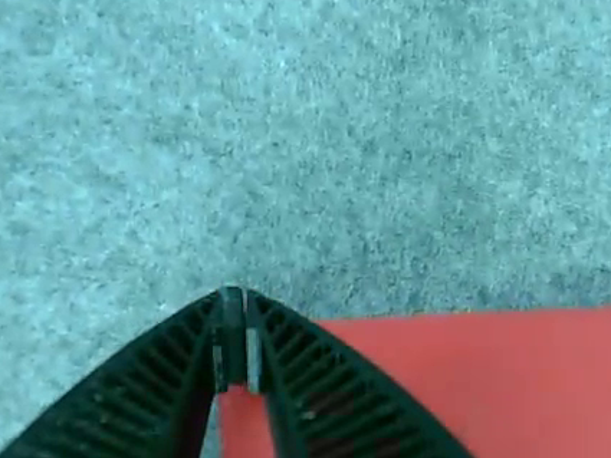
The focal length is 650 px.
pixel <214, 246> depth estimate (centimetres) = 15
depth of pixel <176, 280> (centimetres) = 15
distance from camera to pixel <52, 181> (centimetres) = 14
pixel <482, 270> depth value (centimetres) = 18
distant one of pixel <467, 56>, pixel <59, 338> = pixel <467, 56>
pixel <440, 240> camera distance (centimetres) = 18
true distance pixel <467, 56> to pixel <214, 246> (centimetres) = 9
